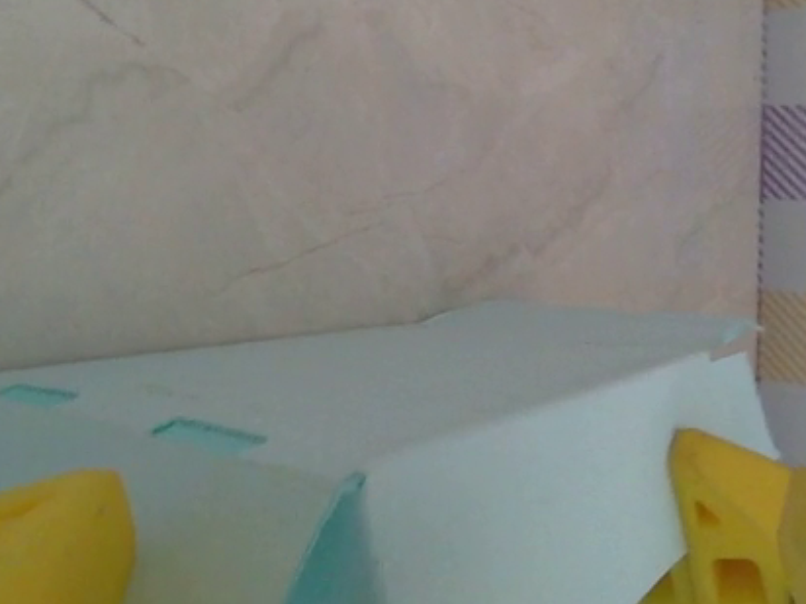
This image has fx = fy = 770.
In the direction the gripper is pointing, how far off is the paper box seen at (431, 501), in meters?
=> About 0.007 m.
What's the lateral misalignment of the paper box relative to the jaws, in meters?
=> Left 0.003 m.
